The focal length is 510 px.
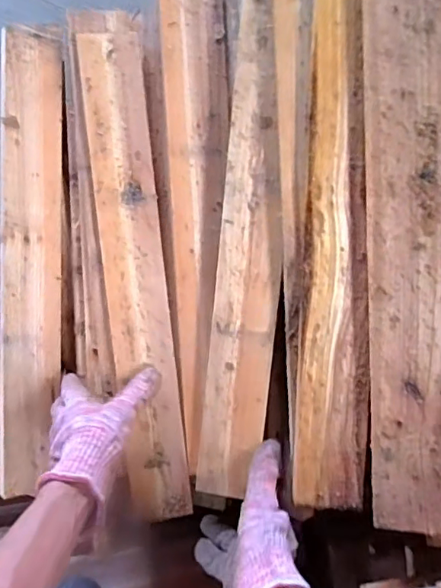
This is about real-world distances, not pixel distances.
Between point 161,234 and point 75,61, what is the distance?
19.6 cm

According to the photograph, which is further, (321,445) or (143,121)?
(143,121)

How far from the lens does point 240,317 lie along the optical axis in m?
0.49

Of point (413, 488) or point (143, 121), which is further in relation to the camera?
point (143, 121)

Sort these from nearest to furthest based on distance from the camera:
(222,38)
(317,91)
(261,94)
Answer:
(317,91) → (261,94) → (222,38)

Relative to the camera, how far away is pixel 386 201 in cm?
41.1

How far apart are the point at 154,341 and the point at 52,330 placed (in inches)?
5.01

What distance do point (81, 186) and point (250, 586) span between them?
0.41m

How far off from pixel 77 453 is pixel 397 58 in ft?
1.33

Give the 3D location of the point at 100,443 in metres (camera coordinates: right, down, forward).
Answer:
(-0.103, 0.128, 0.437)

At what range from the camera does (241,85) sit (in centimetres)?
46.9

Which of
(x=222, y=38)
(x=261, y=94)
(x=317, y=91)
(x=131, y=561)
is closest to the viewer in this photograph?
(x=317, y=91)

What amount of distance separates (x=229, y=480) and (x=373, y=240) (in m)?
0.27

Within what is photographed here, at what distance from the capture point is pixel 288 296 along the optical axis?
46.7cm

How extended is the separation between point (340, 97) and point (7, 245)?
14.43 inches

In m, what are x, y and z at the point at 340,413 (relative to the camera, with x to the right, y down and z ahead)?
(0.107, 0.106, 0.458)

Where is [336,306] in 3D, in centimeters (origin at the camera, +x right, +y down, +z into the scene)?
(10.0, 1.1, 44.5)

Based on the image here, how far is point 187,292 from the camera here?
52.5cm

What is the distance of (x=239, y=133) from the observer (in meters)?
0.47

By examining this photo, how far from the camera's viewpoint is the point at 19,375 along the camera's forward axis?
1.805 feet

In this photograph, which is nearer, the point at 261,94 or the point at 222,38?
the point at 261,94

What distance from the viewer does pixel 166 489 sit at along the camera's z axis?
53.0 centimetres

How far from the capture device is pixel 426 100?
1.291 ft
